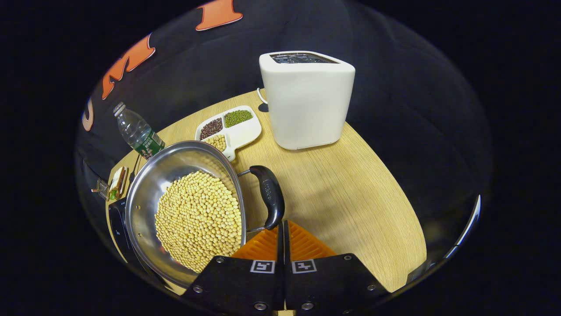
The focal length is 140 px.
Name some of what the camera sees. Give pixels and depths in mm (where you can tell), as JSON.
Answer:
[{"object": "tabletop", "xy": [350, 184], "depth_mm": 191}, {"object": "bean-filled pot", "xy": [151, 193]}]

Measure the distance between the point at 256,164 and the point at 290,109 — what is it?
120mm

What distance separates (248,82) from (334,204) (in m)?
0.52

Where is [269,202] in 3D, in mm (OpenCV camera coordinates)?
(-11, 42, 122)

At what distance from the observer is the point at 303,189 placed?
7.79 inches

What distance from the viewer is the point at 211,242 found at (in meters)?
0.15

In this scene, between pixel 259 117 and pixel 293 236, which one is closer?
pixel 293 236

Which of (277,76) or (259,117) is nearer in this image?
(277,76)

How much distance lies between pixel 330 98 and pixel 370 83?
0.50m

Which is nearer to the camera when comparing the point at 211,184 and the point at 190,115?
the point at 211,184

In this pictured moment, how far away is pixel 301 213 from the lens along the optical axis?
178mm

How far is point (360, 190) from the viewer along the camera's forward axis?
0.18 m

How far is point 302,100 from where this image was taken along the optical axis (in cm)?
15.1

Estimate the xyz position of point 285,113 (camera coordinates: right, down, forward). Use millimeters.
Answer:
(5, -69, 170)

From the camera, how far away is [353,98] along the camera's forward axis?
1.737ft

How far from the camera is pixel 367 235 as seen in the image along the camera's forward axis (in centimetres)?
14.1

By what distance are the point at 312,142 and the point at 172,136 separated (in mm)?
417

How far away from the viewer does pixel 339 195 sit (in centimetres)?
18.4
